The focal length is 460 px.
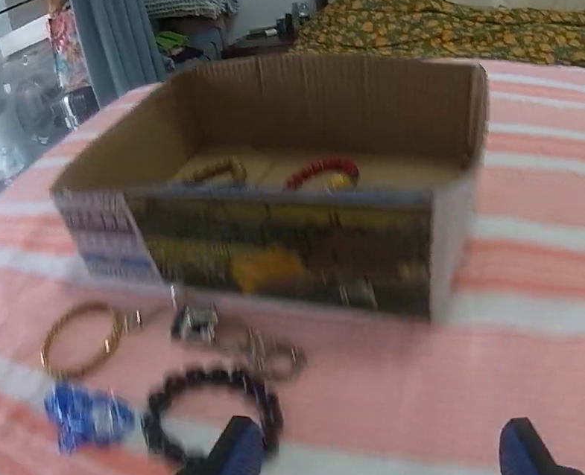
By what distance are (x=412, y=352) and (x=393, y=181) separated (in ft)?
0.559

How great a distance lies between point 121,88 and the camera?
5.856 feet

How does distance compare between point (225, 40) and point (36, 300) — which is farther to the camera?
point (225, 40)

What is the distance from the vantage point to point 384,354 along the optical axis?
0.233m

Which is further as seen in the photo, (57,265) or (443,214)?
(57,265)

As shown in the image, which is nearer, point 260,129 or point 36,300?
point 36,300

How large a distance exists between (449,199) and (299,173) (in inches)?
7.97

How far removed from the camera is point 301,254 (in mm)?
247

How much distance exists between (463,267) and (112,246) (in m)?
0.240

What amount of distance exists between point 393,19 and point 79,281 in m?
1.905

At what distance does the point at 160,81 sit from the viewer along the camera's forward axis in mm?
1977

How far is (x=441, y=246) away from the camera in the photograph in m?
0.216

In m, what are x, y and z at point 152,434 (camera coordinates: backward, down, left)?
(-0.212, 0.097, 0.076)

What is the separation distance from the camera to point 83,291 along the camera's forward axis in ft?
1.088

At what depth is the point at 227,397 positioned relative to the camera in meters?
0.230

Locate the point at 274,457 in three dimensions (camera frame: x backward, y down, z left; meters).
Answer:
(-0.197, 0.102, 0.011)

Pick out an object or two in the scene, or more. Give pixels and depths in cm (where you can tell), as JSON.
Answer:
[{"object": "black bead bracelet", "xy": [212, 409]}, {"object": "open cardboard box", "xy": [283, 252], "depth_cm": 25.0}, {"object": "gold bangle", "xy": [83, 339]}, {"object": "red bracelet", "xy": [320, 167]}, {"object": "orange patterned cover", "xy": [536, 18], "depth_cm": 173.9}]

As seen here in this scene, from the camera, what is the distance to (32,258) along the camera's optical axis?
389 millimetres
